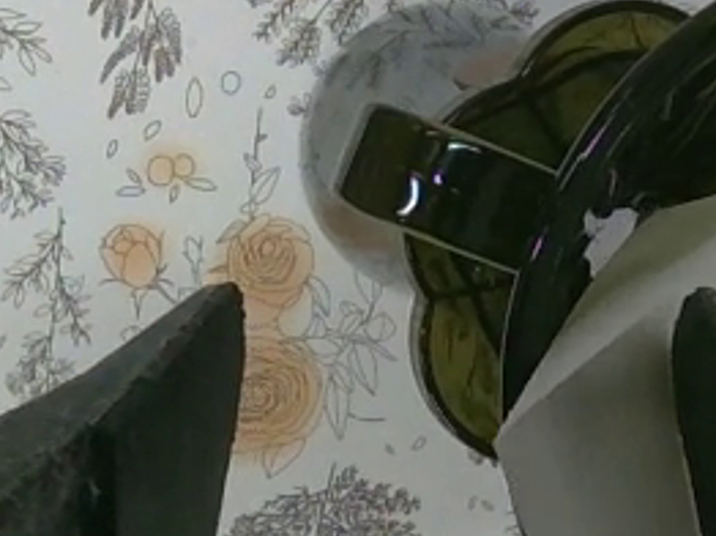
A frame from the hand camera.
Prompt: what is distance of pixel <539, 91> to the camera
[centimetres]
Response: It's about 19.1 cm away.

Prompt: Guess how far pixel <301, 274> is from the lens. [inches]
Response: Approximately 13.0 in.

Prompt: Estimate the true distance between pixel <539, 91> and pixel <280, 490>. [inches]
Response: I get 7.7 in.

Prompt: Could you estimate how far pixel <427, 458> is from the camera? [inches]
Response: Looks like 14.0 in.

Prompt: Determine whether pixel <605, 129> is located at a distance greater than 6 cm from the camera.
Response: yep

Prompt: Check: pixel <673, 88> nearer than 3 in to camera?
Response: nope

